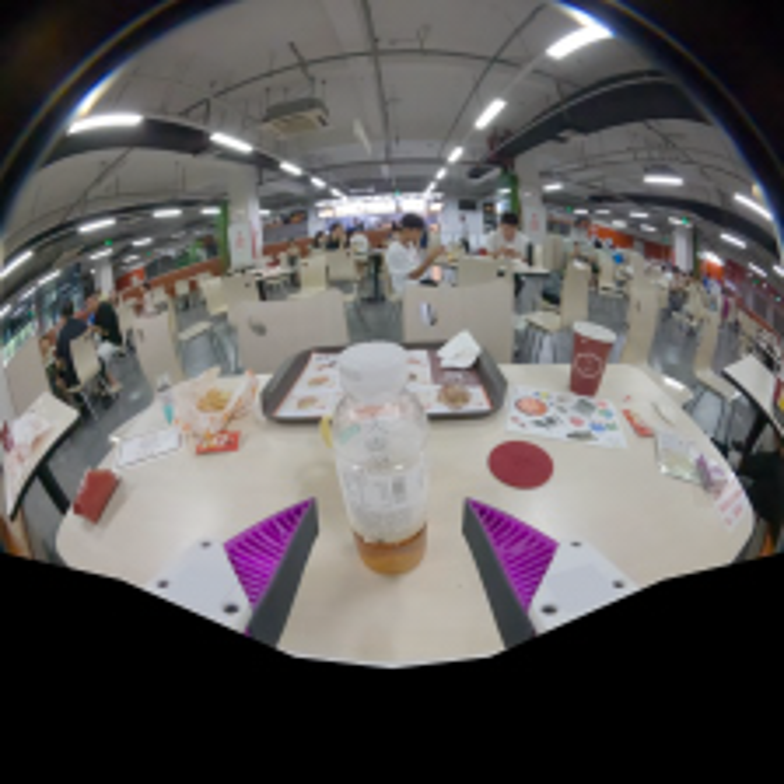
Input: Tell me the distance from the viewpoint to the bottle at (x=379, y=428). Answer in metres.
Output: 0.171
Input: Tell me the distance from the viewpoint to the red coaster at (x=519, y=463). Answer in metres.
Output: 0.364
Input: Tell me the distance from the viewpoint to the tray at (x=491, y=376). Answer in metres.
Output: 0.525
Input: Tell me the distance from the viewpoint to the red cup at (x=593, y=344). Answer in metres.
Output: 0.442
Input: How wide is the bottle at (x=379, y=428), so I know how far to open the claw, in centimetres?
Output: 5.4
